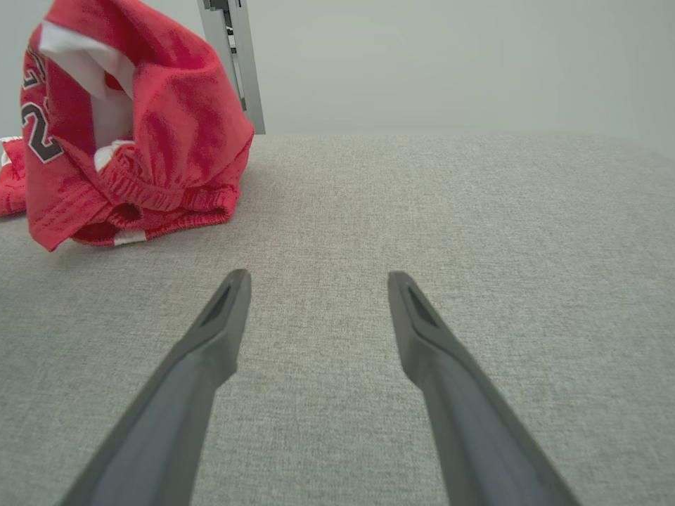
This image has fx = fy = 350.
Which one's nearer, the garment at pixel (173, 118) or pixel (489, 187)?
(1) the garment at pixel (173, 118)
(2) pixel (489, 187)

(1) the garment at pixel (173, 118)

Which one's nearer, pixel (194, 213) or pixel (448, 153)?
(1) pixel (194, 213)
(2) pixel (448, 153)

(1) pixel (194, 213)

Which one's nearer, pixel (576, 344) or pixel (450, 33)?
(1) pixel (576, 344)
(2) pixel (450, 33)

(1) pixel (576, 344)

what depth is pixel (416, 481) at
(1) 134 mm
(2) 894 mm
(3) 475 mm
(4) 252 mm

(1) 134 mm

